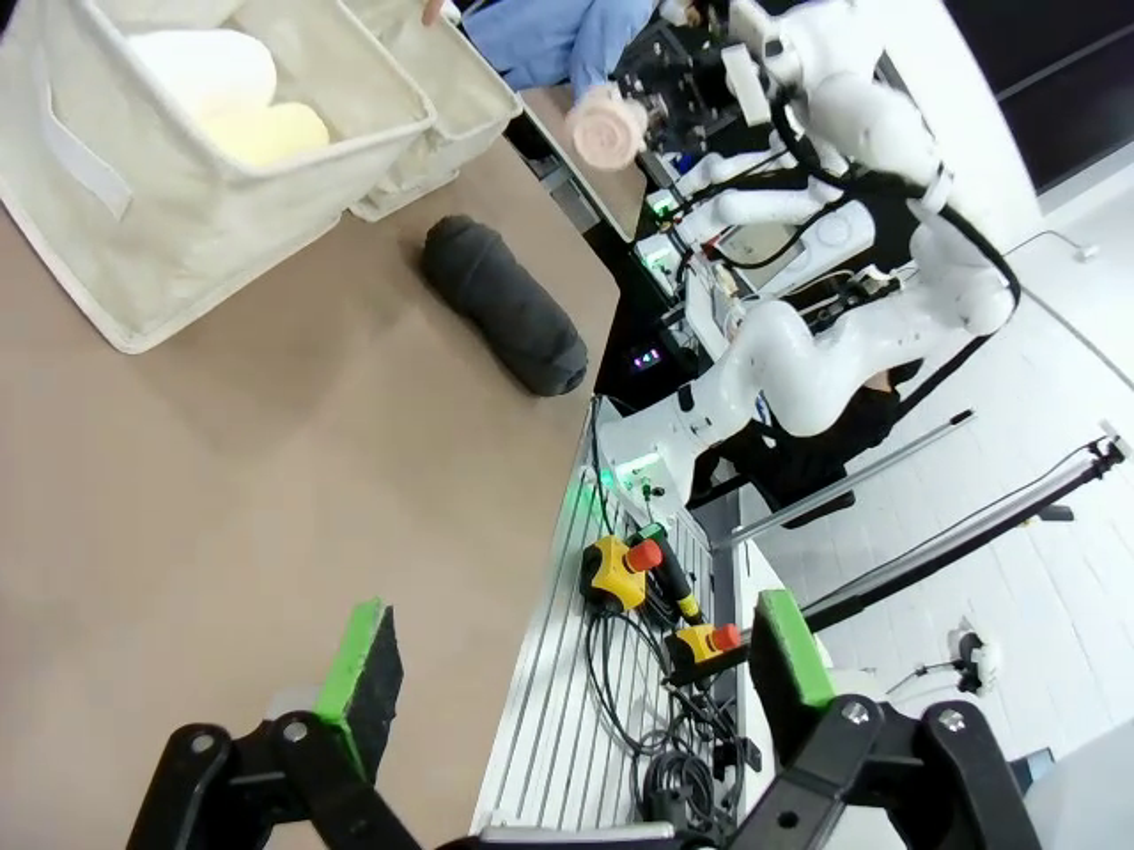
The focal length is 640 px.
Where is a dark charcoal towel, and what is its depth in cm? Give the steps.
Pixel: (473, 273)
Opposite edges: (435, 227), (578, 382)
Apparent size = sqrt((578 - 435)^2 + (382 - 227)^2) = 211 px
True size: about 20.9 cm
Distance = focal length * true size / apparent size = 640 * 20.9 / 211 = 63.4 cm
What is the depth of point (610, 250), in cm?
204.1
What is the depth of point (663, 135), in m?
0.632
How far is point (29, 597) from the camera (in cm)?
20.2
